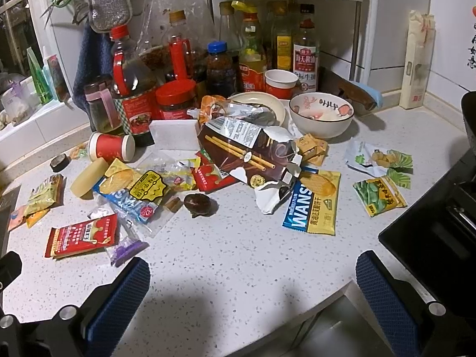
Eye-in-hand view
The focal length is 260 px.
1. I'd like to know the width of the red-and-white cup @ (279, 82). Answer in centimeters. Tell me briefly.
Measured across, the red-and-white cup @ (279, 82) comes to 6.6cm.
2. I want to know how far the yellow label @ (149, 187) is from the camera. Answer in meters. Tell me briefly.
The distance from the camera to the yellow label @ (149, 187) is 0.379m.
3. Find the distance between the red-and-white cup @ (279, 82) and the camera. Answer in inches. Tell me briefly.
From the lens, the red-and-white cup @ (279, 82) is about 20.0in away.
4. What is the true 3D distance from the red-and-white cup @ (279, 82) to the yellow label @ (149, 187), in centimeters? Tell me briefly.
The distance from the red-and-white cup @ (279, 82) to the yellow label @ (149, 187) is 33.6cm.
